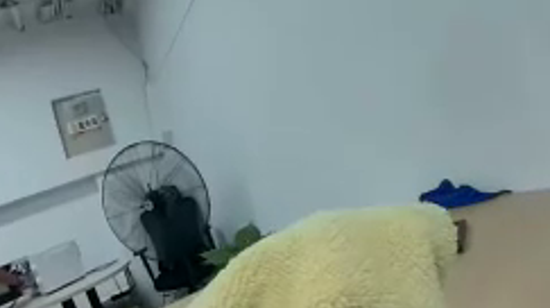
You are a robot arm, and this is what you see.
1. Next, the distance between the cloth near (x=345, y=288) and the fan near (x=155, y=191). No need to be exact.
about 2311 millimetres
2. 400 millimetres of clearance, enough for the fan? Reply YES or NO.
NO
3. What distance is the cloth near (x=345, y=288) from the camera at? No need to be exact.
about 76 millimetres
